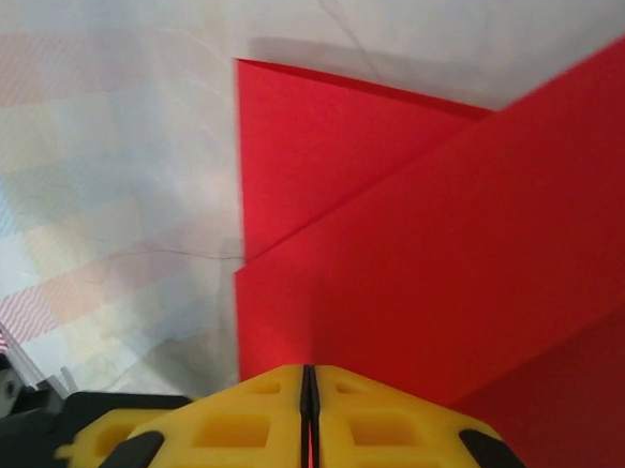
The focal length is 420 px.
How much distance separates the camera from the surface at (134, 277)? approximately 0.169 m
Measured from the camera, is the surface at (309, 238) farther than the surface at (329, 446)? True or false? true
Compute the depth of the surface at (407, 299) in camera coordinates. approximately 0.074 m
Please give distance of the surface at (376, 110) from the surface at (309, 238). approximately 0.030 m
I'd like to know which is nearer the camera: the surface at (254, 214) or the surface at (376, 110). the surface at (376, 110)
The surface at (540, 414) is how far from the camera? approximately 0.068 m
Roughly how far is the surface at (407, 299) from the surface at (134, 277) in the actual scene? approximately 0.130 m
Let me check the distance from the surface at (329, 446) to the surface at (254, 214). approximately 0.054 m
